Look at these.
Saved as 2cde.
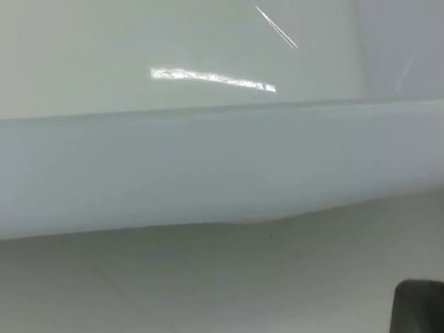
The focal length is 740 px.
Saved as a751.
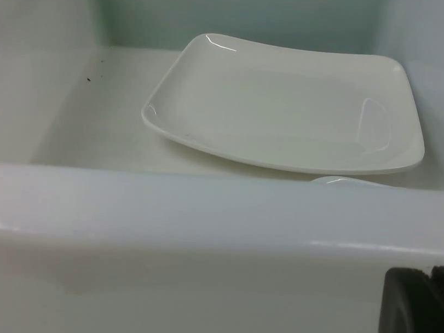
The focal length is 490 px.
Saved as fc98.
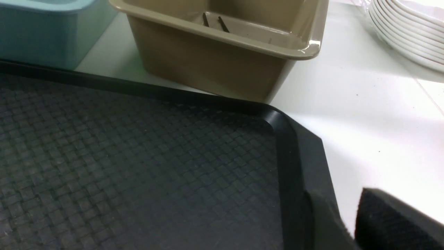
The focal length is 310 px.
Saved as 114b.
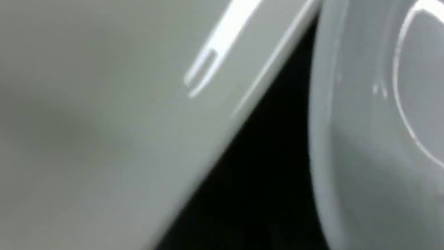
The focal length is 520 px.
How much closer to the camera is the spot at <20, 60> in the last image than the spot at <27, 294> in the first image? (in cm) 19.0
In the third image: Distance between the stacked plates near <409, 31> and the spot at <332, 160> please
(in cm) 31.2
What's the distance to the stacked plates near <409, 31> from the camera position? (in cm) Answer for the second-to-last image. 49.7
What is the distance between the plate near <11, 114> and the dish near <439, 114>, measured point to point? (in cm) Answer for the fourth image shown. 11.4
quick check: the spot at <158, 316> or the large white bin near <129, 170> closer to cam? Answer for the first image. large white bin near <129, 170>
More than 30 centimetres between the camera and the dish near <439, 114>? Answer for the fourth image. no
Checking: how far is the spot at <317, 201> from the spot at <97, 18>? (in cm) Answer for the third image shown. 39.0
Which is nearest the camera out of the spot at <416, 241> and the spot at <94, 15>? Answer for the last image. spot at <94, 15>
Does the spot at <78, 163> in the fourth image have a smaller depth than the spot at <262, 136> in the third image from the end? yes
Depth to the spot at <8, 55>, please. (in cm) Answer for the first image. 32.5
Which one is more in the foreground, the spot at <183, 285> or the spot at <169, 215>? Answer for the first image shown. spot at <169, 215>
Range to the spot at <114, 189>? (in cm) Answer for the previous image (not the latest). 25.4
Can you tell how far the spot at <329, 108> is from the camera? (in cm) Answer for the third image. 39.2
